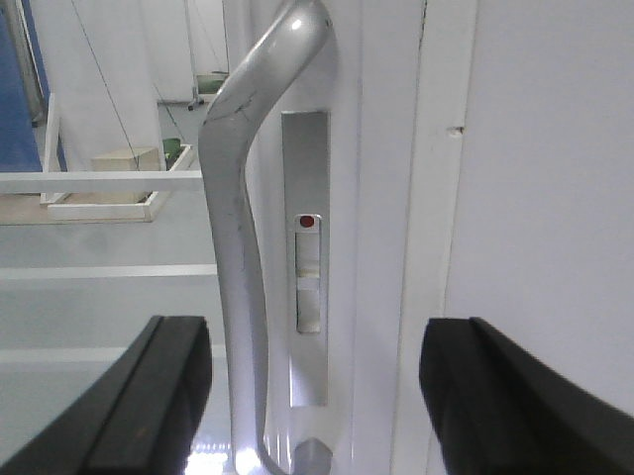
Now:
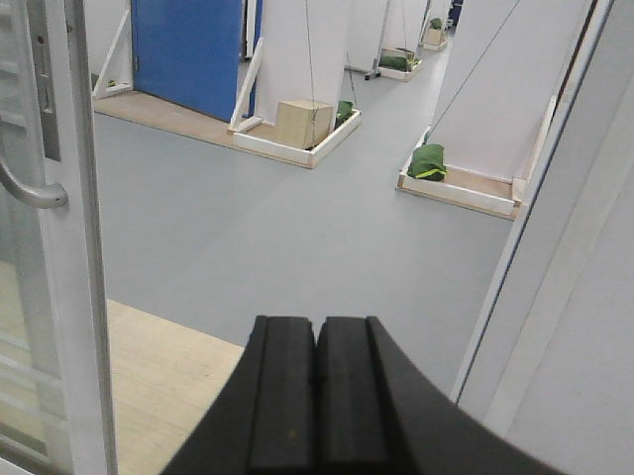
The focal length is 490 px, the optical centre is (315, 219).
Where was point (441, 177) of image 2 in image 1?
hidden
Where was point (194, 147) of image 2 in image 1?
[2, 236]
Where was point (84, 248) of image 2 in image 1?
out of view
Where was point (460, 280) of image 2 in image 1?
hidden
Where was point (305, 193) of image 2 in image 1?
[150, 251]
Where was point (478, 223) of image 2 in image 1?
hidden
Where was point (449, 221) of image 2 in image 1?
hidden
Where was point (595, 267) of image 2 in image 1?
hidden
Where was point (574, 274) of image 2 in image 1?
hidden
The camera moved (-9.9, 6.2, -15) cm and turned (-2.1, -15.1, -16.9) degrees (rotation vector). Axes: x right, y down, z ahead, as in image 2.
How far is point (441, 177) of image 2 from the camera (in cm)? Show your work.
In image 1: hidden, so can't triangulate
Depth by eye ≈ 278.4 cm
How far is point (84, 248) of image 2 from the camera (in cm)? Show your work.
In image 1: out of view, so can't triangulate
Depth by eye ≈ 67.6 cm
